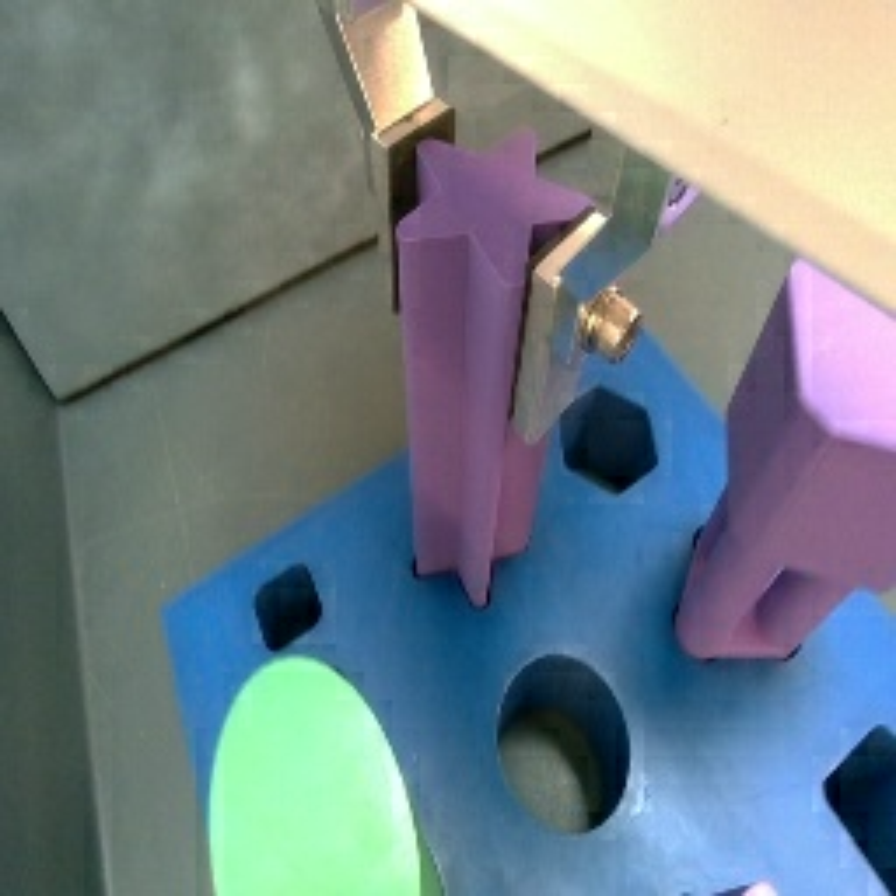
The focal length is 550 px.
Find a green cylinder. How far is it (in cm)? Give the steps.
Pixel: (316, 789)
Opposite edges: (211, 777), (400, 777)
Apparent size = 400 - 211 = 189 px
True size ≈ 3.0 cm
Depth = focal length · true size / apparent size = 550 · 3.0 / 189 = 8.7 cm
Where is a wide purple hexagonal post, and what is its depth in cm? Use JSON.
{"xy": [789, 474], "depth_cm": 12.0}
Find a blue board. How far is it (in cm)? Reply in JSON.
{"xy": [351, 603], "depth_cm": 20.8}
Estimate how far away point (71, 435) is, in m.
0.319
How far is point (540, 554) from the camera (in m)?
0.212
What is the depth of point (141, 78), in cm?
31.6
